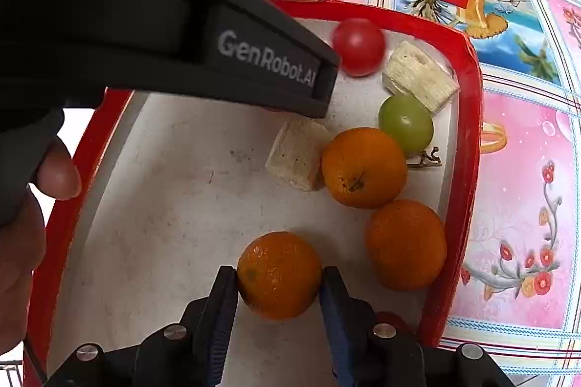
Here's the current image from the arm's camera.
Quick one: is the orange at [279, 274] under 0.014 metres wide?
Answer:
nope
